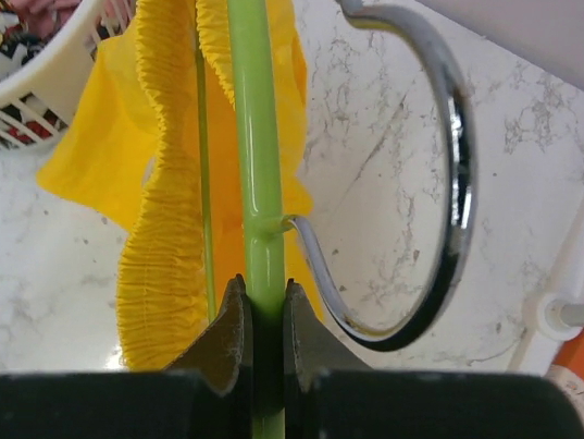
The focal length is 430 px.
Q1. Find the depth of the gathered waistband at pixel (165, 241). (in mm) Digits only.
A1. 193

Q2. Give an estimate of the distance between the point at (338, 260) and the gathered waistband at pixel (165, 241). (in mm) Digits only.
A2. 349

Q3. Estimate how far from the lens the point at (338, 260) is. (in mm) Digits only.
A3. 520

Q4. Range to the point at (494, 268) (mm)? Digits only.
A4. 527

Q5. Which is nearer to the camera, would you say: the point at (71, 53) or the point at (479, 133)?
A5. point at (71, 53)

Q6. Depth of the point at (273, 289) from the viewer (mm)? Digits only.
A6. 120

